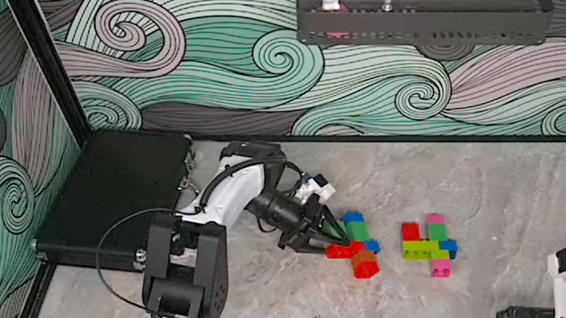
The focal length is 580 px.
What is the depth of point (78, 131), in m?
1.225
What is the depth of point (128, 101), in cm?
120.8
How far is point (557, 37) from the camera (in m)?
1.086
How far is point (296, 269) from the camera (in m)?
1.029
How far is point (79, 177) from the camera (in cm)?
109.6
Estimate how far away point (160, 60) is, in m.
1.131
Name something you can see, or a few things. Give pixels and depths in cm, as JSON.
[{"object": "black case", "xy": [122, 185], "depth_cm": 109.2}]
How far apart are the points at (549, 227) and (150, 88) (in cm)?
83.4
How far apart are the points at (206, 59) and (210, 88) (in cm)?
7.6
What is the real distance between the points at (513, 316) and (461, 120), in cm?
62.1
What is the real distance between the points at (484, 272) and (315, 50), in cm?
52.5
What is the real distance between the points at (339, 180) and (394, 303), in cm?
29.2
